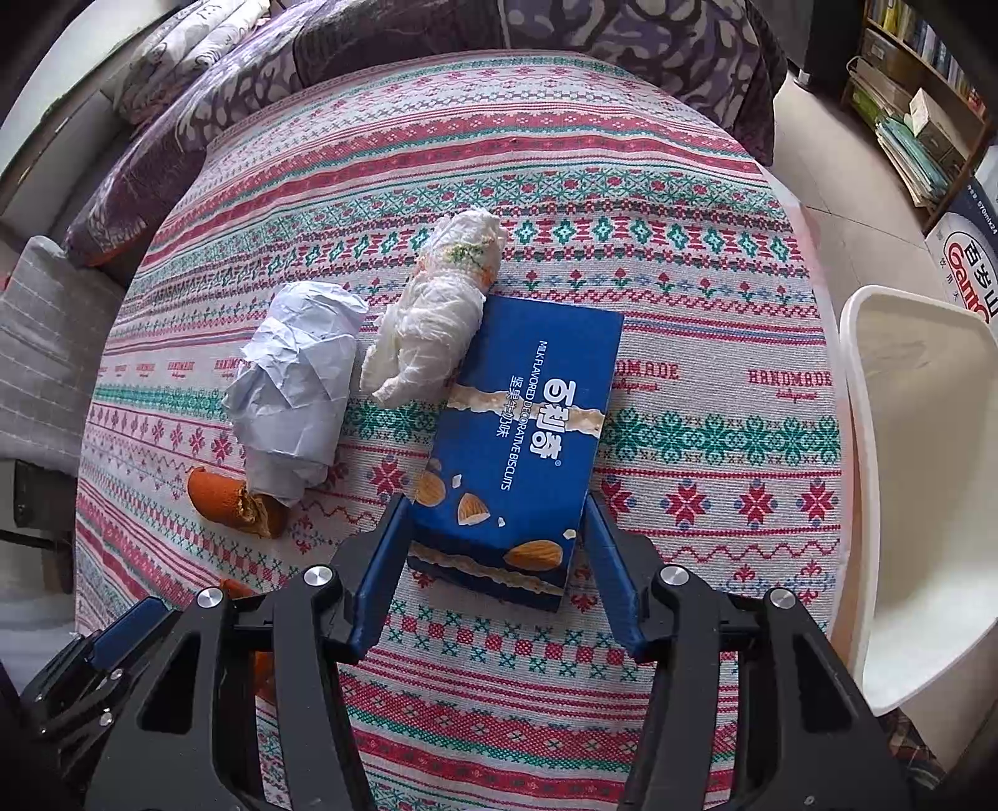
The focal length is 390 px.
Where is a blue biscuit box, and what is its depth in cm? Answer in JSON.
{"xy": [500, 491], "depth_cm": 11.5}
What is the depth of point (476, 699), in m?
0.116
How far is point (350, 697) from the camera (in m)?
0.123
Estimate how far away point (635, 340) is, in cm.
14.1
